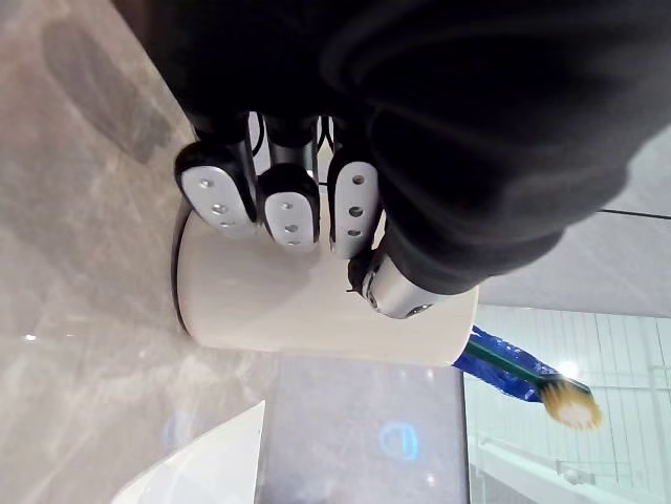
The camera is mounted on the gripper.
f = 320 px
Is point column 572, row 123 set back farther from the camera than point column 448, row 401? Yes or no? No.
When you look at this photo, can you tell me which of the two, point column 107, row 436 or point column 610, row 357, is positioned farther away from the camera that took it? point column 610, row 357
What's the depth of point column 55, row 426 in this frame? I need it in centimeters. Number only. 7.0
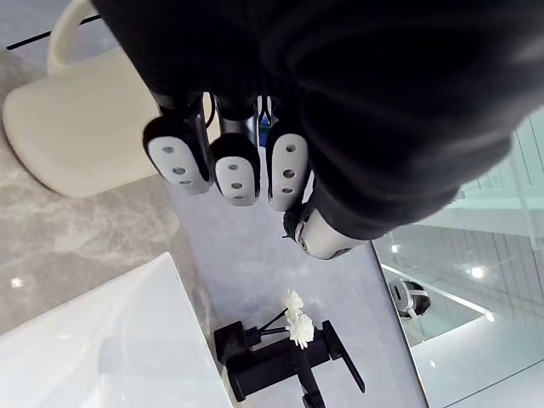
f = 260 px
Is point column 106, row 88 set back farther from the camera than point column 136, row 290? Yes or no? No.
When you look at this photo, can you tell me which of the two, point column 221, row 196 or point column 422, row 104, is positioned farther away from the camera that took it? point column 221, row 196
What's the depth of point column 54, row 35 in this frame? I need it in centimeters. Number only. 16.8
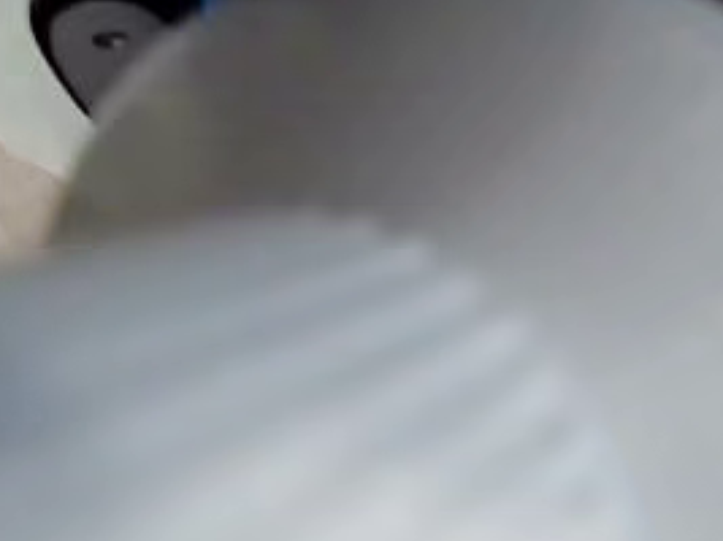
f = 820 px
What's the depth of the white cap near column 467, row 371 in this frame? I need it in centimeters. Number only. 6.8
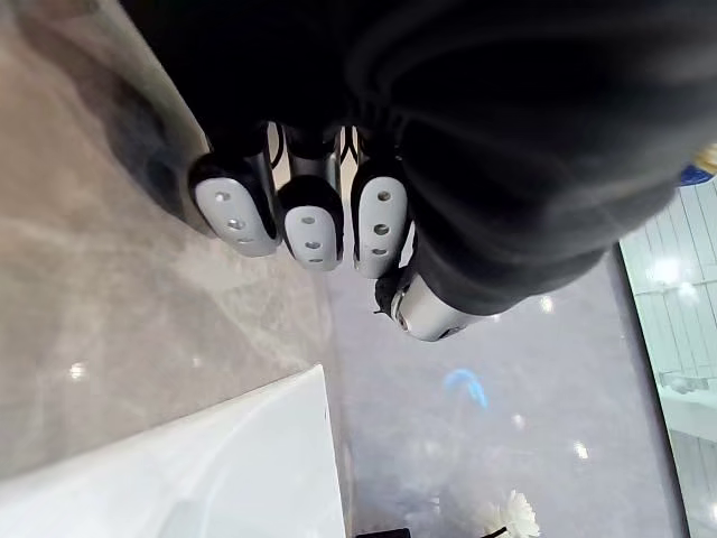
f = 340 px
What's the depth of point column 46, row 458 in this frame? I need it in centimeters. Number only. 7.0
